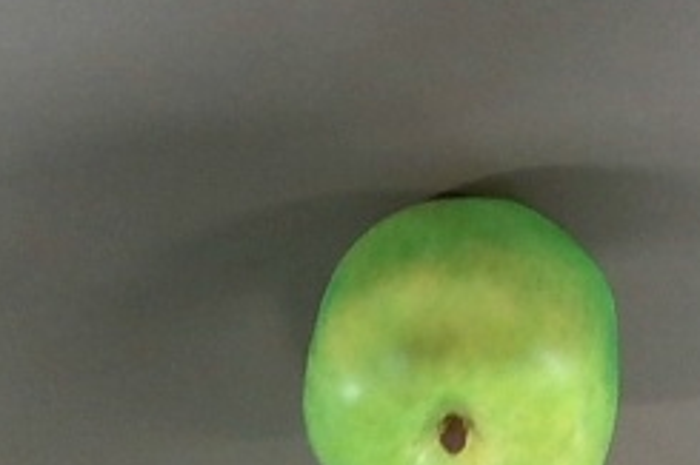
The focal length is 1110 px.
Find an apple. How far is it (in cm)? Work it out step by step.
Location: (461, 366)
Edges: (304, 369), (618, 369)
Size in pixels = 618 − 304 = 314 px
Physical size ≈ 7.5 cm
Distance from the camera = focal length × physical size ÷ size in pixels = 1110 × 7.5 ÷ 314 = 26.5 cm
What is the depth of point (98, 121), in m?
0.296
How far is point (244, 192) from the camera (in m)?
0.304
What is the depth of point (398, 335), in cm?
25.3
